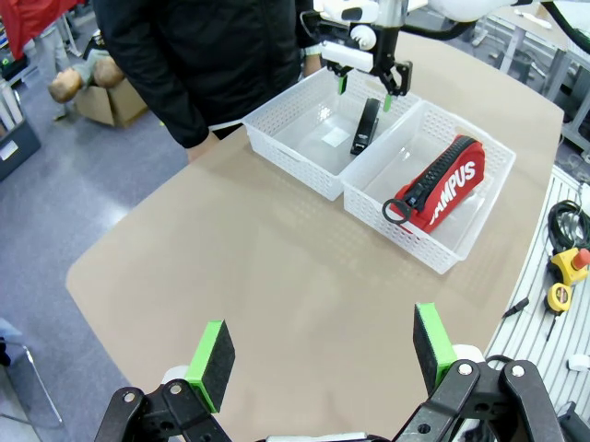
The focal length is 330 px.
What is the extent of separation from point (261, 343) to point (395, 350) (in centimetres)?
18.4

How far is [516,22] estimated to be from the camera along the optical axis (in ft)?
3.884

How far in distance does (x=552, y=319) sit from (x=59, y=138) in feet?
10.093

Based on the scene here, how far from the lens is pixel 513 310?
0.563m

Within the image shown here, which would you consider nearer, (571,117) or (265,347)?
(265,347)

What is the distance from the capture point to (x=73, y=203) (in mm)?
1764

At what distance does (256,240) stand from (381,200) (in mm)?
220

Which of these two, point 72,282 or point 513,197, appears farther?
point 513,197

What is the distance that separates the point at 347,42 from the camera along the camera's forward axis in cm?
43.8

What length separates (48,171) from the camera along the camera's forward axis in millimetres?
1947

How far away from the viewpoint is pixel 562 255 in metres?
0.581

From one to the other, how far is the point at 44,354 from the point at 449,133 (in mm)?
1872

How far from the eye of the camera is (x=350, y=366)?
41.4cm

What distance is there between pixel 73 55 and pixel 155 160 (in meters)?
2.540

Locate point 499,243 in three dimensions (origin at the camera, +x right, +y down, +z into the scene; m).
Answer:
(0.352, 0.029, 0.509)

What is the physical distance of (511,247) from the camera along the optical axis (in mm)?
505

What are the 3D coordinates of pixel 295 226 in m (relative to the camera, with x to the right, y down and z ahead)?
(-0.002, 0.000, 0.533)

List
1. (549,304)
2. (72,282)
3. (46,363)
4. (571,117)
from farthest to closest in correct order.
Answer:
1. (571,117)
2. (46,363)
3. (549,304)
4. (72,282)

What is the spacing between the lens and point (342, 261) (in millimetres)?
498

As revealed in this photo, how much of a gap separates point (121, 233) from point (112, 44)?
0.351 metres

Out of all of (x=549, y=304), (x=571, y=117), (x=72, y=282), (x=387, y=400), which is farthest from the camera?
(x=571, y=117)

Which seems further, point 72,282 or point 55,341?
point 55,341

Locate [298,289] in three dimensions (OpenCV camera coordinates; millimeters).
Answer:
(2, 90, 475)
